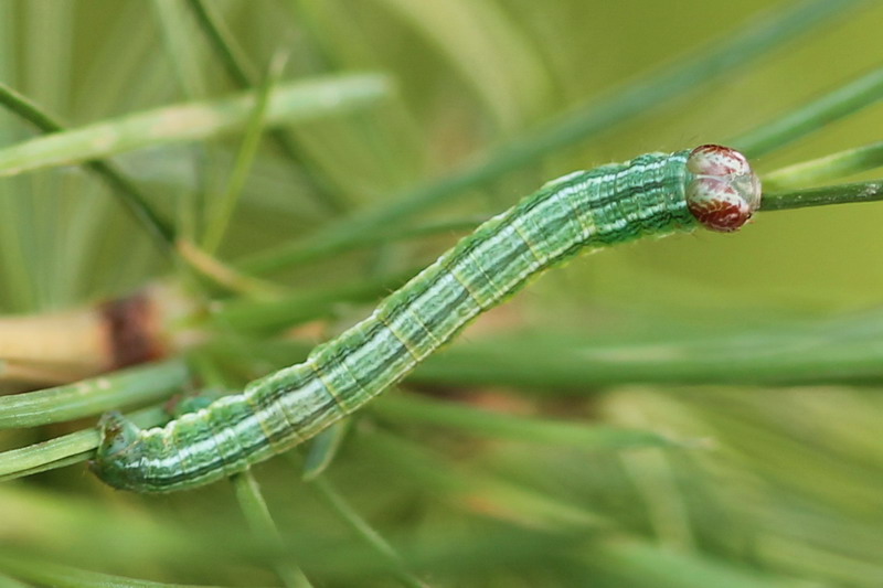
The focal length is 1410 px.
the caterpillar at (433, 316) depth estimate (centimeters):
5
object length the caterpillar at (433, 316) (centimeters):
2
